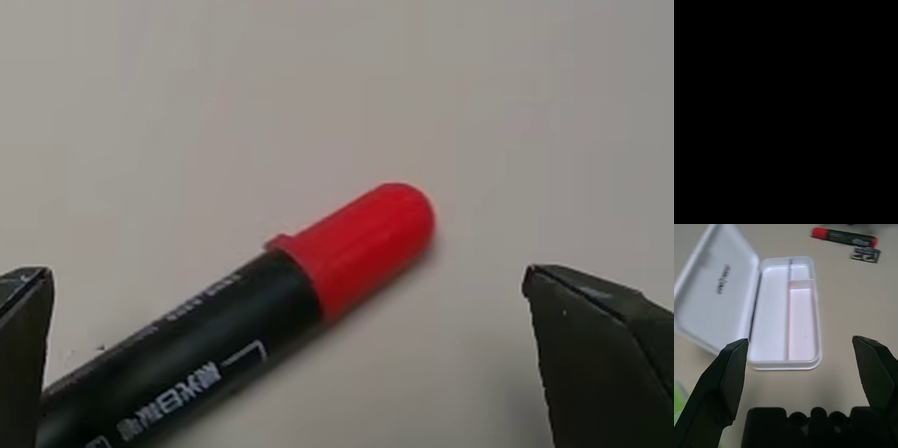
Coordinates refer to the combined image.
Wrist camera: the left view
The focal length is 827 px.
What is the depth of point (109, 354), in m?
0.15
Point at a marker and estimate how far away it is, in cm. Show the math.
Pixel: (217, 346)
Edge pixels: (183, 304), (241, 388)
Apparent size = sqrt((241 - 183)^2 + (388 - 304)^2) = 102 px
True size ≈ 1.9 cm
Distance from the camera = focal length * true size / apparent size = 827 * 1.9 / 102 = 15.4 cm
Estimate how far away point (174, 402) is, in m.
0.15
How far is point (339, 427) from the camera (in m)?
0.17
